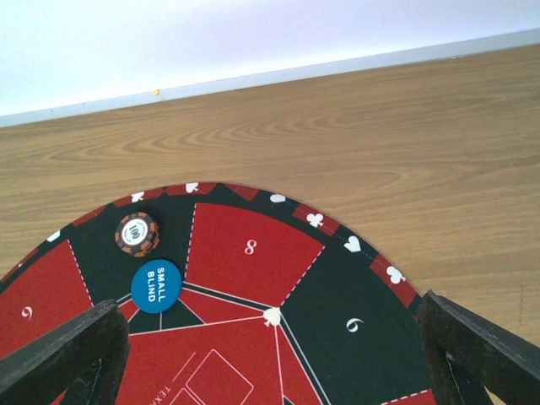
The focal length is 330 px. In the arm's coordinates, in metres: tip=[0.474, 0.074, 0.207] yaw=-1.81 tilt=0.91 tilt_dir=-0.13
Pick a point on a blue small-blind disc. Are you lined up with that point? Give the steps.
Blue small-blind disc: at (156, 283)
Where the gripper would land, going straight down: (308, 343)
Gap right in the picture ≈ -0.136 m
Gap up in the picture ≈ 0.053 m
Picture right, in the arm's axes = (cos(yaw), sin(yaw)) = (cos(-1.81), sin(-1.81)) = (-0.237, -0.972)
Picture up, in the arm's axes = (-sin(yaw), cos(yaw)) = (0.972, -0.237)
Move = gap right · picture right + gap up · picture up = -0.136 · (-0.237, -0.972) + 0.053 · (0.972, -0.237) = (0.084, 0.120) m
New position = tip + move = (0.474, 0.074) + (0.084, 0.120) = (0.558, 0.194) m
Length of the move = √(0.084² + 0.120²) = 0.146 m
Lined up (within 0.02 m)? 0.146 ≥ 0.02, so no
